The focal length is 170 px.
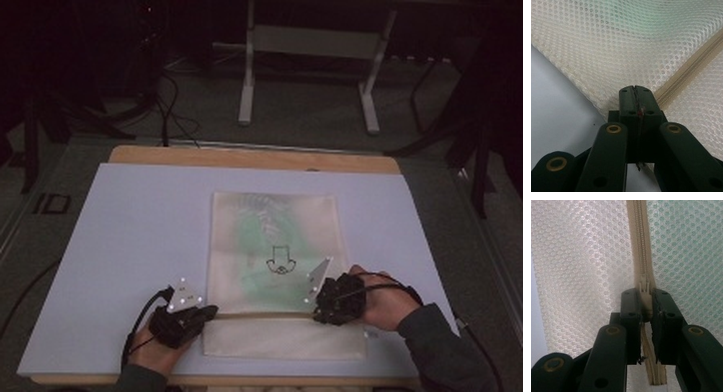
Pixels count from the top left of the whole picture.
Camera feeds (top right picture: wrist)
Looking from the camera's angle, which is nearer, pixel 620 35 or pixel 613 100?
pixel 613 100

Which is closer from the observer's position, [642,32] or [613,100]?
[613,100]

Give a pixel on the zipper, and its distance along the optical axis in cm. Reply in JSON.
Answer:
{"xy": [697, 65], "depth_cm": 13.0}

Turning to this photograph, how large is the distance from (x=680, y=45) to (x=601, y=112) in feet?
0.251

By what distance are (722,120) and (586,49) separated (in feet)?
0.346

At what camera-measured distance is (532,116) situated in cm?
10.3

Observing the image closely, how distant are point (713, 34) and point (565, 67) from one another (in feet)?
0.407

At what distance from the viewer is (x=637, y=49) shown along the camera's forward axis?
14.1cm

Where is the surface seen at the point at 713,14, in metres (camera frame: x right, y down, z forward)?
(0.074, -0.071, 0.154)

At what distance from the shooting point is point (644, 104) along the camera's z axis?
0.082m

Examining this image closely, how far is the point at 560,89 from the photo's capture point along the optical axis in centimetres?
11.5

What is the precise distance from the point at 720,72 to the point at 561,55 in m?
0.118

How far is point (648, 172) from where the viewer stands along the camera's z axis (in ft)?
0.278

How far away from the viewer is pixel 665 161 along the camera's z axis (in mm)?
66

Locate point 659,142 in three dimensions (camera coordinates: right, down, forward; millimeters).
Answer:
(13, 19, 72)

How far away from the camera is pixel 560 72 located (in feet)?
0.389

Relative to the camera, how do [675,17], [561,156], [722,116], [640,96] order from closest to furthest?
1. [561,156]
2. [640,96]
3. [722,116]
4. [675,17]

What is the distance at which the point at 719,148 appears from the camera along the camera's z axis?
0.325 feet
